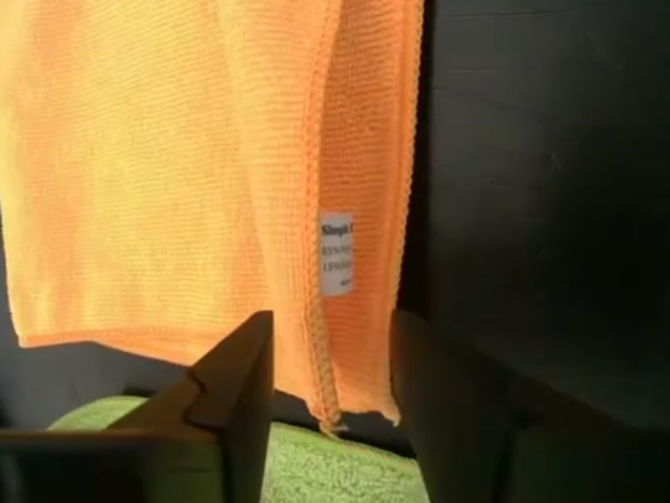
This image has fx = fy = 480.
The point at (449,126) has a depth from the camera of 5.4 inches.
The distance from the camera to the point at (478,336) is 5.5 inches.
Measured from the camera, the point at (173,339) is 7.0 inches away.
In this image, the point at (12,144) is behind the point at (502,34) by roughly 2.5 inches.
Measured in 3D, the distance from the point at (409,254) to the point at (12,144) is 6.8 inches.
